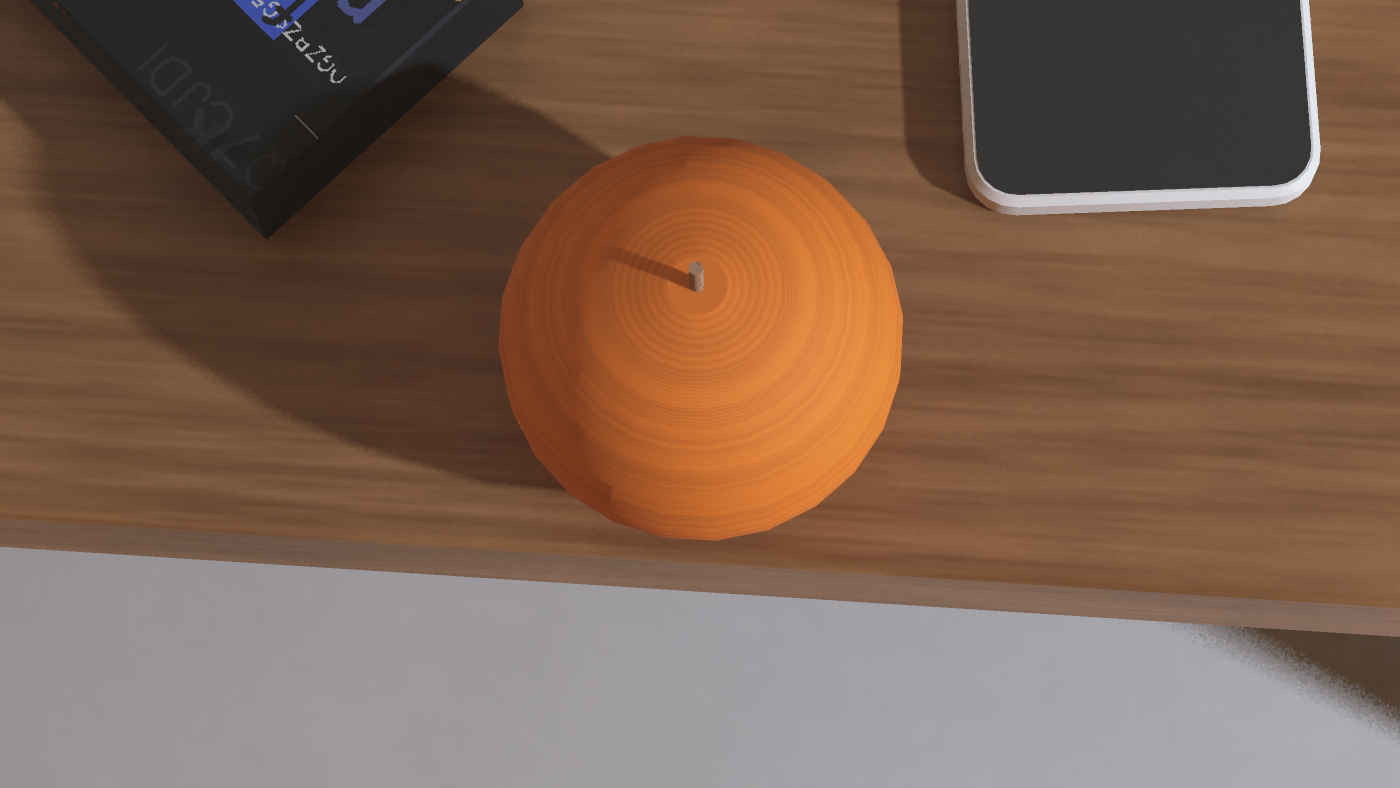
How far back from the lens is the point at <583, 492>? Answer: Close to 67.9 cm.
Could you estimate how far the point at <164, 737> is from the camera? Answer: I'd estimate 142.0 cm.
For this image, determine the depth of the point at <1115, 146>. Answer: Somewhere near 72.5 cm.
